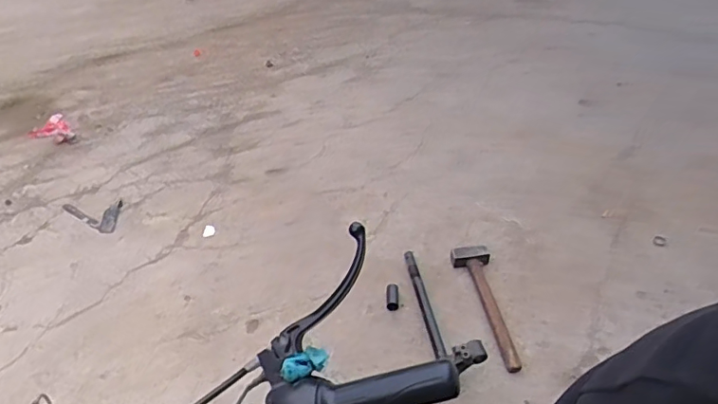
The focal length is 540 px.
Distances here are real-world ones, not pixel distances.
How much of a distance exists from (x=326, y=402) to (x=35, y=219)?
142.8 cm

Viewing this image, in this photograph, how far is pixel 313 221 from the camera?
1481mm

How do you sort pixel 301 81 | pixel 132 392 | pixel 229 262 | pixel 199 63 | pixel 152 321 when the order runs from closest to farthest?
pixel 132 392 → pixel 152 321 → pixel 229 262 → pixel 301 81 → pixel 199 63

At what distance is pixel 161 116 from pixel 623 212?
1599 millimetres

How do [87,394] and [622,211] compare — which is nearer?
[87,394]

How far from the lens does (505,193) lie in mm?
1575

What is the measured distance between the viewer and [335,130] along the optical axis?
188.1cm

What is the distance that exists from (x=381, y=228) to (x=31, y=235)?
966 mm

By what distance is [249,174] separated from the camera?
5.494 feet

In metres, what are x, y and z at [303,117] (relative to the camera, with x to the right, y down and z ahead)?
(-0.199, -0.307, 1.970)

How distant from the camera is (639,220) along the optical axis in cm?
152.1

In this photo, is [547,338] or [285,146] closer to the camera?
[547,338]

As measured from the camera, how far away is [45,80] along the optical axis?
2330mm

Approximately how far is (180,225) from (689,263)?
1.359m

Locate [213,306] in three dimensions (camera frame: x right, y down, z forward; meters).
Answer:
(-0.340, 0.245, 1.277)

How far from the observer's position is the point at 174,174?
5.613ft

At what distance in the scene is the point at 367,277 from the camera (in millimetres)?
1303

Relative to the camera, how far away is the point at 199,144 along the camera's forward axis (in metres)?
1.844

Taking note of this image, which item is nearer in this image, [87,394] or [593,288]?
[87,394]

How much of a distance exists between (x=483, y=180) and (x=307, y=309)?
0.680 m

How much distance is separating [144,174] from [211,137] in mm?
265

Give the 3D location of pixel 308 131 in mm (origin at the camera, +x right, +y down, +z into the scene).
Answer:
(-173, -243, 1872)

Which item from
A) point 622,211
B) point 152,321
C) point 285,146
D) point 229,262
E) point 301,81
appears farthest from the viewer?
point 301,81
